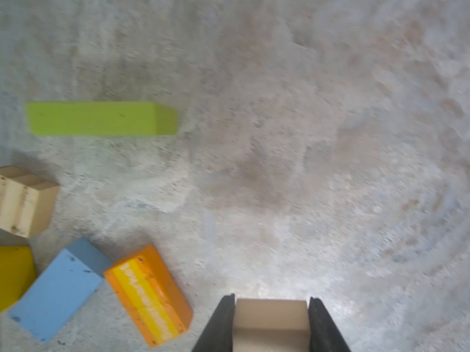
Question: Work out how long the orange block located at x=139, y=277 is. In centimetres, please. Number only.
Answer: 6.0

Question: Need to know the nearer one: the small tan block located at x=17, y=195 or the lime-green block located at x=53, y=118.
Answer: lime-green block

